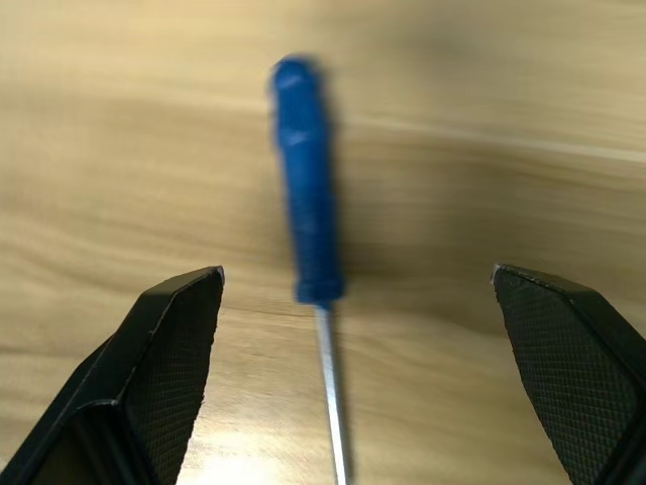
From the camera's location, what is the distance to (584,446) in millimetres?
67

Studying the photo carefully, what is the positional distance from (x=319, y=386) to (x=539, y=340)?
0.082m

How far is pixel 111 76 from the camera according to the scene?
6.32 inches

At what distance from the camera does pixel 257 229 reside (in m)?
0.152

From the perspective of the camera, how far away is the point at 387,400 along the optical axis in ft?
0.459

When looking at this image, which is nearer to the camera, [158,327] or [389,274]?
[158,327]

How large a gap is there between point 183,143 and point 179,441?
117mm

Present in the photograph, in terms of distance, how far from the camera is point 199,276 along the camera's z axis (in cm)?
8.8

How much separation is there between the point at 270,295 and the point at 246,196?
3.9cm

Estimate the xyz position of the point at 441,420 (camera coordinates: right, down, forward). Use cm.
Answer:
(4.1, 6.1, 13.7)

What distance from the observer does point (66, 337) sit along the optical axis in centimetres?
14.8

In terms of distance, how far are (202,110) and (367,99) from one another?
0.066m

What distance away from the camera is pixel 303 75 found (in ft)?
0.477

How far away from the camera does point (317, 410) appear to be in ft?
0.462

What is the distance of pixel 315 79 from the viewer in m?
0.148

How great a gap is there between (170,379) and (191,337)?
1.1 cm

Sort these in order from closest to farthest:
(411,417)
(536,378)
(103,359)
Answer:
(103,359) < (536,378) < (411,417)

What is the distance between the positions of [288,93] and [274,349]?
93 millimetres

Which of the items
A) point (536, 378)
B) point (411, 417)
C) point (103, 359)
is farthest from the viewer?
point (411, 417)

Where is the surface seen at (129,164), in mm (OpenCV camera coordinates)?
(-75, -32, 156)

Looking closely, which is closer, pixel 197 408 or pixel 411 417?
pixel 197 408

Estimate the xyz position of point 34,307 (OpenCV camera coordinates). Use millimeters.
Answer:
(-109, 24, 150)

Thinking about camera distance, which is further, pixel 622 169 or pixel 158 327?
pixel 622 169
